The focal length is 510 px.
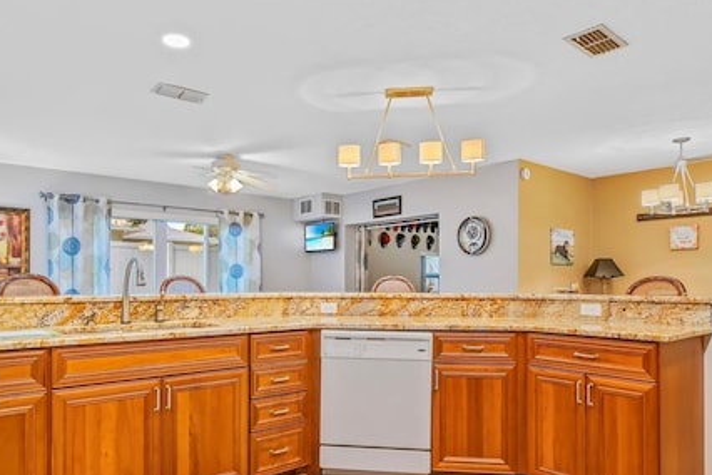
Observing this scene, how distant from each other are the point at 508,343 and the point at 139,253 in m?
5.46

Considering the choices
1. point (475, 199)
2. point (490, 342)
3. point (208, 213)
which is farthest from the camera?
point (208, 213)

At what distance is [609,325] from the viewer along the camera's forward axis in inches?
106

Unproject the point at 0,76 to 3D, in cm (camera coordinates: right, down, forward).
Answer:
(-226, -102, 321)

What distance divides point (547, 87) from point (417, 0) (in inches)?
59.7

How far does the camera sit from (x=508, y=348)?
109 inches

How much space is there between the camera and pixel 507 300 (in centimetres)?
320

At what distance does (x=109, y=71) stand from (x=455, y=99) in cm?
232

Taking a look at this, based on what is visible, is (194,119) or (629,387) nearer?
(629,387)

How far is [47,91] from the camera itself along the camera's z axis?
350cm

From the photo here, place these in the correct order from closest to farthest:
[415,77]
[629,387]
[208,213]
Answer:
[629,387], [415,77], [208,213]

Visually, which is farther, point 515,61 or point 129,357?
point 515,61

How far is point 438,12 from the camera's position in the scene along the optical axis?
2.59m

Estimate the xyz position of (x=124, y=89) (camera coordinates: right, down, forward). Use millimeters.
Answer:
(-1598, -1010, 3519)

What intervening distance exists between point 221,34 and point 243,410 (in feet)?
6.49

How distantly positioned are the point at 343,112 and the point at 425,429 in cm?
243

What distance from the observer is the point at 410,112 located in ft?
13.3

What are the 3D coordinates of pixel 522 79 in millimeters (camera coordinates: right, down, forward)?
(1052, -996, 3459)

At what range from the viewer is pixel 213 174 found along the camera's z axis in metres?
5.76

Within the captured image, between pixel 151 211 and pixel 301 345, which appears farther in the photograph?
pixel 151 211

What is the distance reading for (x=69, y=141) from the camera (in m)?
4.74

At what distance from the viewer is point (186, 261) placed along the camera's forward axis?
7.07 meters

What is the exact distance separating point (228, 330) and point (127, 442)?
674 millimetres
